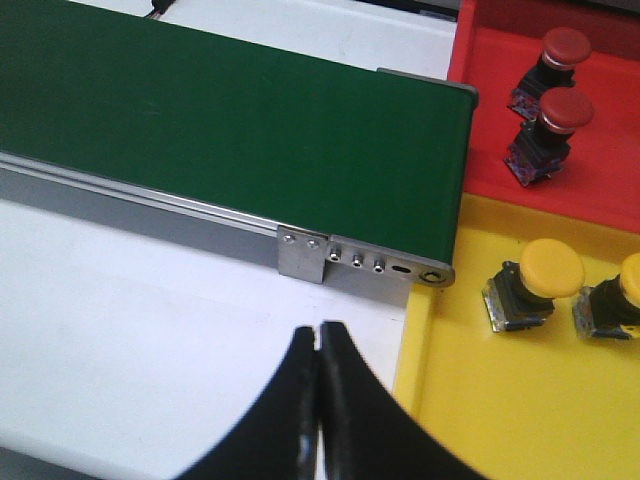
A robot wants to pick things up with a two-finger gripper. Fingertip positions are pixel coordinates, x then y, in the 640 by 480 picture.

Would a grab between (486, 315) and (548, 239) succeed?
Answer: Yes

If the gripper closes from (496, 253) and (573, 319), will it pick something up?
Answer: Yes

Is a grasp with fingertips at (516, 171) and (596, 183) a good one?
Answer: No

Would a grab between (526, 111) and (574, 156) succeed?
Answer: Yes

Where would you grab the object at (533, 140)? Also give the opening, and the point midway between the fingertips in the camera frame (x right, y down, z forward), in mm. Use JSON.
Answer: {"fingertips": [[513, 115], [587, 151]], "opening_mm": 59, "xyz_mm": [177, -72, 377]}

